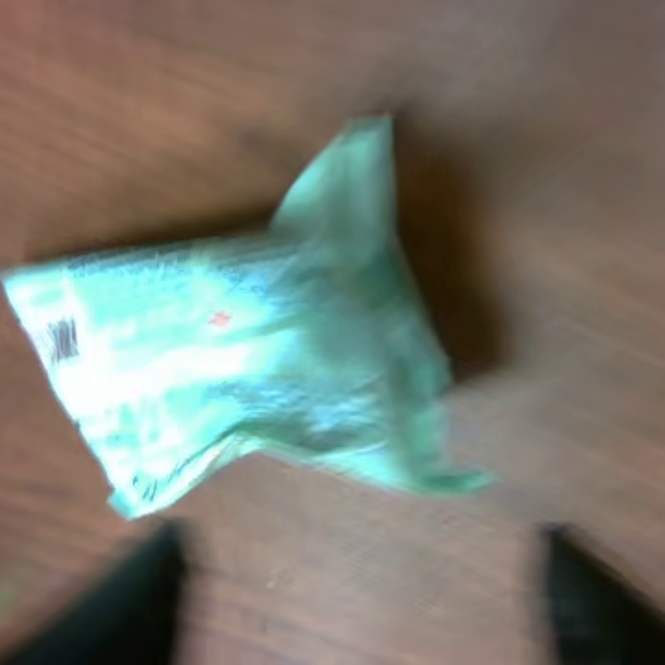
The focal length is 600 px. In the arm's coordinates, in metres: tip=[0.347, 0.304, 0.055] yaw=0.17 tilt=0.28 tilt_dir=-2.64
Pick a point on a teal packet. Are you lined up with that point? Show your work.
Teal packet: pixel (229, 348)
Where the gripper would land: (445, 354)
Gap right in the image ≈ -0.038 m
Gap up in the image ≈ 0.016 m
Image right, in the arm's axes = (cos(yaw), sin(yaw)) = (cos(0.17), sin(0.17)) = (0.986, 0.169)
Image up, in the arm's axes = (-sin(yaw), cos(yaw)) = (-0.169, 0.986)
Move = gap right × image right + gap up × image up = -0.038 × (0.986, 0.169) + 0.016 × (-0.169, 0.986) = (-0.040, 0.009) m
Target = tip + move = (0.347, 0.304) + (-0.040, 0.009) = (0.307, 0.313) m
Length of the move = √((-0.040)² + 0.009²) = 0.041 m
Lined up (within 0.02 m)? 0.041 ≥ 0.02, so no
